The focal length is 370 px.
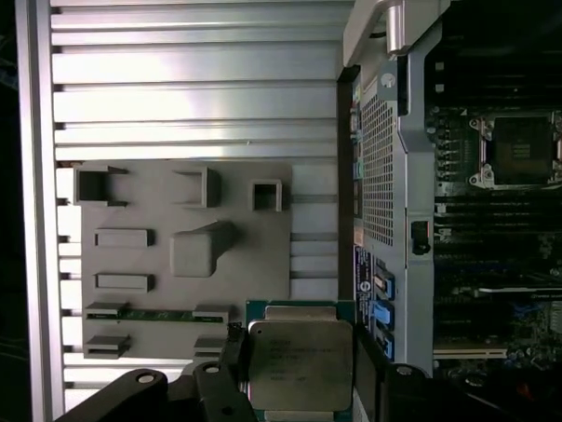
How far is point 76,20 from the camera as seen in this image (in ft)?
1.24

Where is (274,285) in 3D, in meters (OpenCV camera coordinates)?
(-0.006, 0.077, 0.382)

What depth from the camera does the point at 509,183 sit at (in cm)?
36.2

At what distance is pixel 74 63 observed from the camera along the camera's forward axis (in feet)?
1.25

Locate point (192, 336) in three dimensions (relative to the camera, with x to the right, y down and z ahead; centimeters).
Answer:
(-9.3, 13.2, 38.4)

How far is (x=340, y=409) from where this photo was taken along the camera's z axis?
0.15 meters

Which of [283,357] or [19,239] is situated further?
[19,239]

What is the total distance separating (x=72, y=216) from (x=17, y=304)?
43.83 inches

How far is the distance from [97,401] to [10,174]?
4.576 ft

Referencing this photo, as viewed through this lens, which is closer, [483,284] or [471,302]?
[483,284]

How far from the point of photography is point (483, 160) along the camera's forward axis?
359 mm

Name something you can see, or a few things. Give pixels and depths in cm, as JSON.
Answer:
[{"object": "cpu", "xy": [300, 363], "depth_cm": 14.8}]

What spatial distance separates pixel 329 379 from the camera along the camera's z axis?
14.9 cm

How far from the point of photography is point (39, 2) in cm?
37.9

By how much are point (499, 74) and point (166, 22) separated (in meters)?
0.34

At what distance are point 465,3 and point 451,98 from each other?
0.491 feet

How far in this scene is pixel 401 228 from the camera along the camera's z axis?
0.736 feet

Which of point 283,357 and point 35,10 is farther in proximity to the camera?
point 35,10
